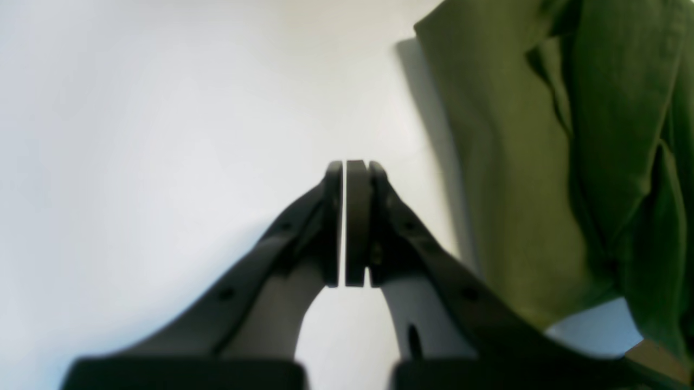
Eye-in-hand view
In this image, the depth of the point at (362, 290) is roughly 16.4 centimeters.
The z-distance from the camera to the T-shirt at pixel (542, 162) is 17.7 centimeters.
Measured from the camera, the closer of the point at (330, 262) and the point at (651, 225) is the point at (330, 262).
